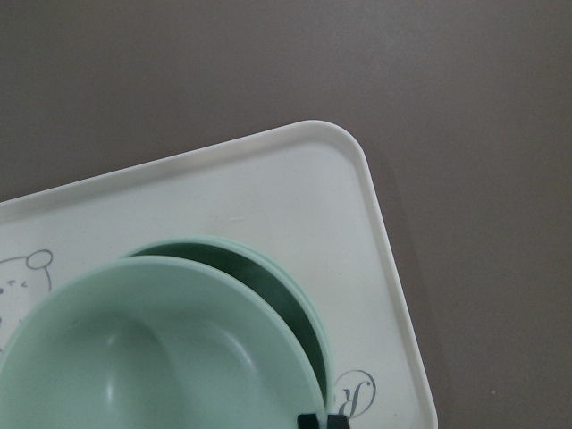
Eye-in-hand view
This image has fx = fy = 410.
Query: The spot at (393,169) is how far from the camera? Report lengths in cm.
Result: I'd estimate 26.4 cm.
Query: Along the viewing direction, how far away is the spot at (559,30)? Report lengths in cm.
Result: Depth: 26.5 cm.
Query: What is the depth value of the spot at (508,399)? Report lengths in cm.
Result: It's about 24.5 cm away.
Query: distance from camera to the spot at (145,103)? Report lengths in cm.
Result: About 28.4 cm from the camera.
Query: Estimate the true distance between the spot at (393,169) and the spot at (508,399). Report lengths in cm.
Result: roughly 15.4 cm
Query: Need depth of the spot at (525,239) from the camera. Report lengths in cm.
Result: About 25.3 cm from the camera.
